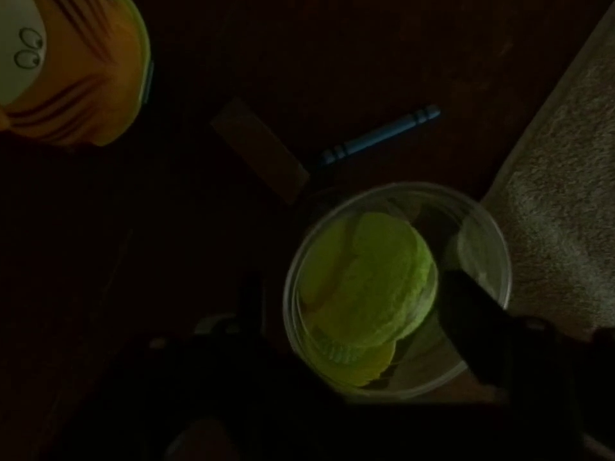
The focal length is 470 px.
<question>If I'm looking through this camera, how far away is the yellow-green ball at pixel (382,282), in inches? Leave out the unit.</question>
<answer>7.7</answer>
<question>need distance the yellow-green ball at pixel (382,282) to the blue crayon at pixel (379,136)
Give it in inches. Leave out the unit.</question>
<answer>4.7</answer>
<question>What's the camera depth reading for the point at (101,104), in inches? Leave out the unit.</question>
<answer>8.2</answer>
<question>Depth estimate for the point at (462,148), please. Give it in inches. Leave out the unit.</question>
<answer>11.9</answer>
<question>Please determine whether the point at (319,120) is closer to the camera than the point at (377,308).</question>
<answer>No</answer>
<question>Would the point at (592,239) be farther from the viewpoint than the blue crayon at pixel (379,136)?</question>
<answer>Yes</answer>
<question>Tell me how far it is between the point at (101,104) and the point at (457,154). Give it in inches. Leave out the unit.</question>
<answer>8.2</answer>
